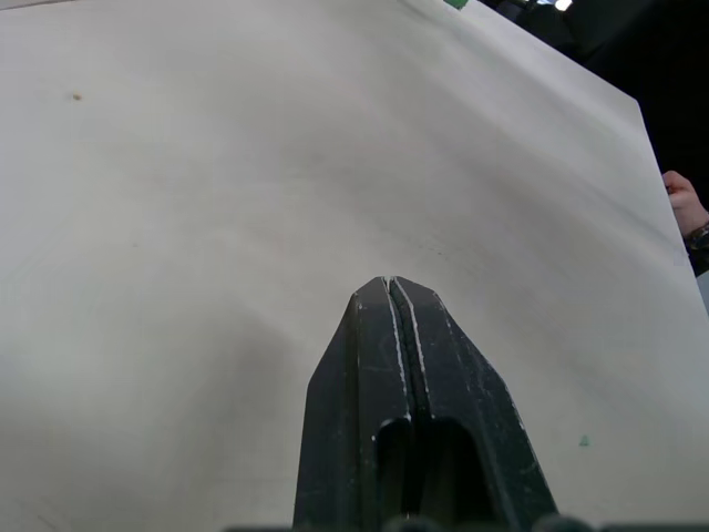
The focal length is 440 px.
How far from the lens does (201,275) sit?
0.146 meters

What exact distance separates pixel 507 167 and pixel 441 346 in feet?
0.872

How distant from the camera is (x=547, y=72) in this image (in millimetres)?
556

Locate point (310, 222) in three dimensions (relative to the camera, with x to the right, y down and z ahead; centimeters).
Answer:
(-1.9, -1.8, 18.4)

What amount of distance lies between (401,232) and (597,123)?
39.6 cm

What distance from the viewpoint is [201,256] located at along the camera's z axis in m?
0.151

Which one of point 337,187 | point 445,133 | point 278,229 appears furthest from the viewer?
point 445,133

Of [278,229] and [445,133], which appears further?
[445,133]

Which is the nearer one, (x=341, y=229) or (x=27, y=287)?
(x=27, y=287)

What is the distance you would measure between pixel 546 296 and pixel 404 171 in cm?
9.8

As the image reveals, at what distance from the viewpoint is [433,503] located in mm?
62

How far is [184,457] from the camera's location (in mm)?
108

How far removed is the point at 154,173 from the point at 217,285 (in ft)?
0.190

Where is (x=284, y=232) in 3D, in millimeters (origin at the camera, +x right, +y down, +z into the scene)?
(-28, -13, 174)

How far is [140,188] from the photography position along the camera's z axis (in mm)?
161

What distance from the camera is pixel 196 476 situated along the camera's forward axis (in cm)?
10.6

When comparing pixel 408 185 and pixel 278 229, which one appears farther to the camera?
pixel 408 185

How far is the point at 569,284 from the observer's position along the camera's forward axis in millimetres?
232

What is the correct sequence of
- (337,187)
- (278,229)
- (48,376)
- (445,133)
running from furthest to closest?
1. (445,133)
2. (337,187)
3. (278,229)
4. (48,376)

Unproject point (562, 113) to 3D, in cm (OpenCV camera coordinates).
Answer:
(21.6, -15.8, 45.0)

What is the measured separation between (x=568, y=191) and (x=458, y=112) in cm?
10.2

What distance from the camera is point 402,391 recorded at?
0.060m

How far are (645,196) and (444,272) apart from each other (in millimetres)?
281
